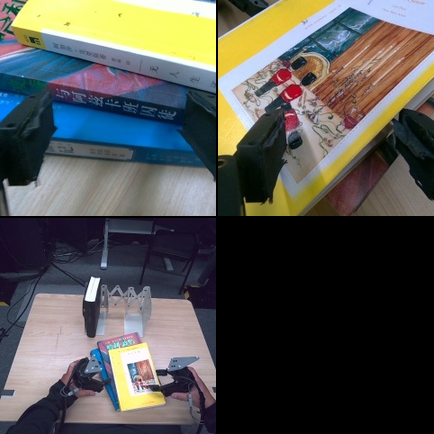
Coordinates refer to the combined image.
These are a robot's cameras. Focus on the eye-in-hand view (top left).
the yellow book located at column 185, row 40 depth estimate	10.3 centimetres.
lens-to-spot at column 178, row 193 distance	12.2 centimetres.
distance from camera to the spot at column 30, row 60	11.9 centimetres.
z offset the spot at column 106, row 184 from the spot at column 195, row 122	3.9 centimetres.
the spot at column 49, row 38 observed depth	11.3 centimetres.
measured depth of the spot at column 14, row 78	11.5 centimetres.
camera-to-spot at column 95, row 71 distance	11.4 centimetres.
